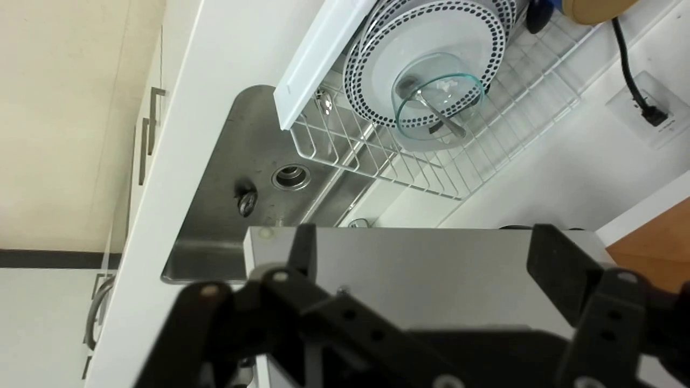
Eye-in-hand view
Question: Tell me the distance from the camera to the spot at (168, 343). [cm] Return JSON.
Answer: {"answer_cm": 8.8}

Question: Which is more close to camera, the sink at (258, 189) or the spot at (465, 152)? Return JSON.
Answer: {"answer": "spot at (465, 152)"}

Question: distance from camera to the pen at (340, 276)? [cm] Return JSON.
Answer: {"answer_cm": null}

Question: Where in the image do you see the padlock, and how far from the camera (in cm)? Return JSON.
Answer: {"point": null, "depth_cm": null}

Question: Which object has the greater depth, the spot at (268, 150) or the spot at (19, 26)? Return JSON.
Answer: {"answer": "spot at (19, 26)"}

